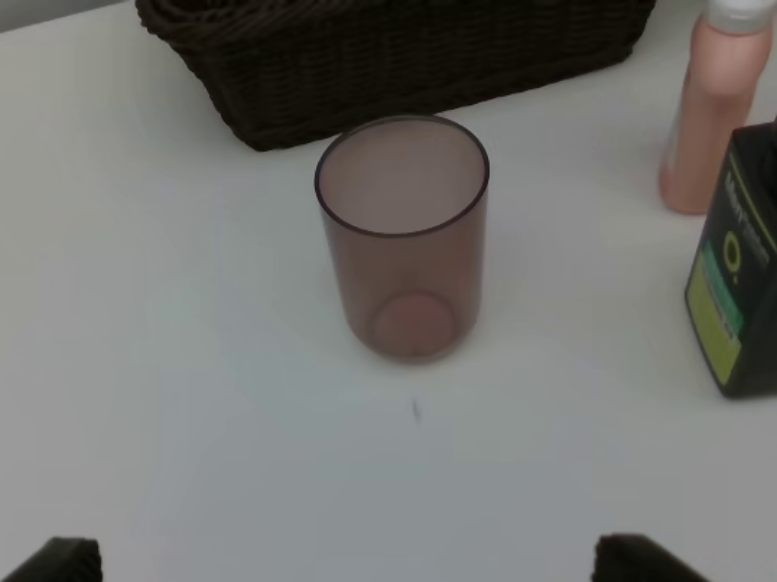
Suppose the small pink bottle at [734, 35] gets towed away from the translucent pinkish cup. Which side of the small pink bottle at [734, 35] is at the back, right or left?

left

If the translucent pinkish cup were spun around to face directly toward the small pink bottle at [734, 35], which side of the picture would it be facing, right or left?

right

